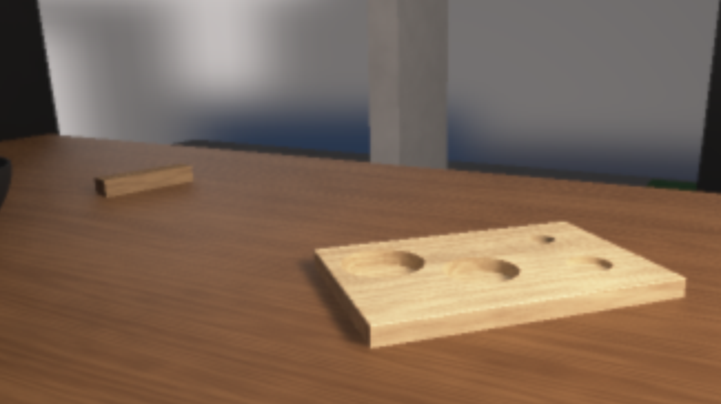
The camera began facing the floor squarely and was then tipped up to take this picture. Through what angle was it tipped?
76°

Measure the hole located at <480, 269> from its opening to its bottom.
0.7cm

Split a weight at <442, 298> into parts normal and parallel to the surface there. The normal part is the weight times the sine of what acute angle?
90°

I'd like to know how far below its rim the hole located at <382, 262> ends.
0.8cm

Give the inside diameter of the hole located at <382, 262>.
4.0cm

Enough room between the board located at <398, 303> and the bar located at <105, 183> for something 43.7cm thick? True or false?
false

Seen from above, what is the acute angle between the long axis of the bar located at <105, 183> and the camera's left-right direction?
45°

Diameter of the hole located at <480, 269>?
3.5cm

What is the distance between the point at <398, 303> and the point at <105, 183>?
30.8cm

